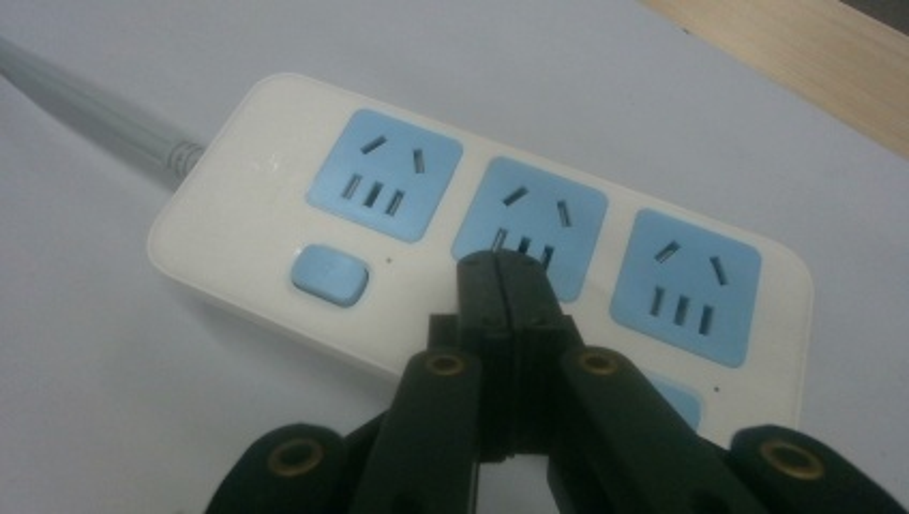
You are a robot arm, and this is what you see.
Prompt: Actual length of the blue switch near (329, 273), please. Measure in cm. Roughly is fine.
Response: 2 cm

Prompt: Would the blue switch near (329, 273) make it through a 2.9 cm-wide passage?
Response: Yep

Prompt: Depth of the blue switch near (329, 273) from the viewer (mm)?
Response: 116 mm

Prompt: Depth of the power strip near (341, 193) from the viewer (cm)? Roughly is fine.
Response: 13 cm

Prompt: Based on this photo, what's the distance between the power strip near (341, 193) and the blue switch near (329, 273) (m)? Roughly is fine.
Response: 0.02 m

